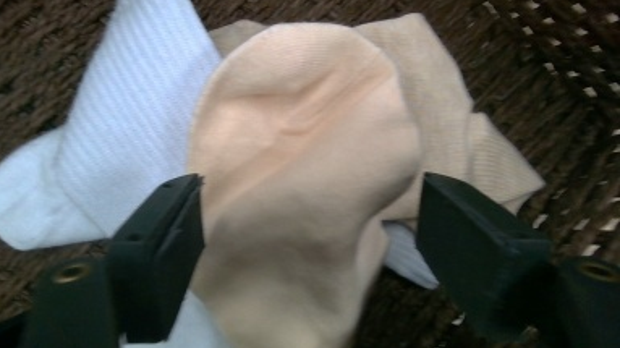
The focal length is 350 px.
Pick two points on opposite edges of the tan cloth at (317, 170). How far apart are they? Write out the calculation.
Physical size ~ 10.6 cm
Edges: (216, 30), (381, 258)
Size in the image = sqrt((381 - 216)**2 + (258 - 30)**2) = 281 px
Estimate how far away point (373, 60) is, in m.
0.114
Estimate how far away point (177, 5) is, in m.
0.115
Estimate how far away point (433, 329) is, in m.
0.157
